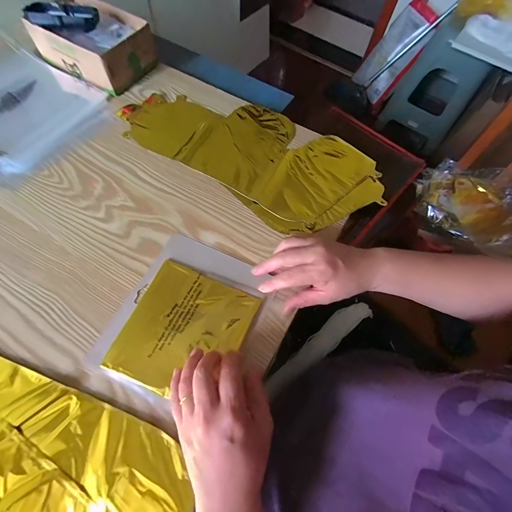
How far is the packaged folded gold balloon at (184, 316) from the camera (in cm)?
33.6
